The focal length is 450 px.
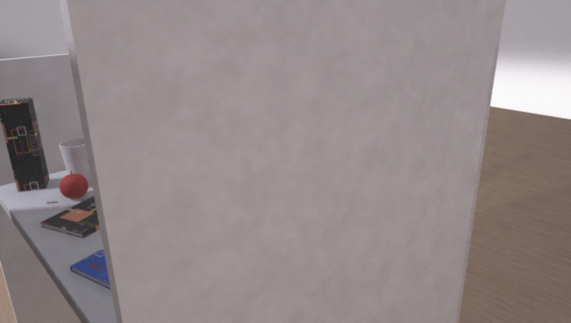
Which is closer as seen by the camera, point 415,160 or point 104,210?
point 104,210

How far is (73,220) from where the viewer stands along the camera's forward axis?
95.7 centimetres

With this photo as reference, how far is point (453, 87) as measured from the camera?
33.08 inches

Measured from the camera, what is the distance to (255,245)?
0.592 meters

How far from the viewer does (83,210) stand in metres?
0.999

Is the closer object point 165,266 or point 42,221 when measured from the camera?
point 165,266

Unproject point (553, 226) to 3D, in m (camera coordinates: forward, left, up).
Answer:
(2.350, -1.413, -0.342)

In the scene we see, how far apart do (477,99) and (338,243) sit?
1.488 ft

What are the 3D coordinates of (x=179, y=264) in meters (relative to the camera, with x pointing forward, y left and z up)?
(0.517, 0.123, -0.120)

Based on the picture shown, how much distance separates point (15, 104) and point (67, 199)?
0.256 m

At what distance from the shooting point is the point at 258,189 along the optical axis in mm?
570

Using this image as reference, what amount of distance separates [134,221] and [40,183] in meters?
0.822

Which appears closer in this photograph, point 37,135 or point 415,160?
point 415,160

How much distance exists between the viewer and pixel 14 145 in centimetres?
109.1

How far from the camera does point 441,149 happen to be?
34.22 inches

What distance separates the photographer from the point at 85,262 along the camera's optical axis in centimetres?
80.3

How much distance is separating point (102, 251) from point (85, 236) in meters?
0.096
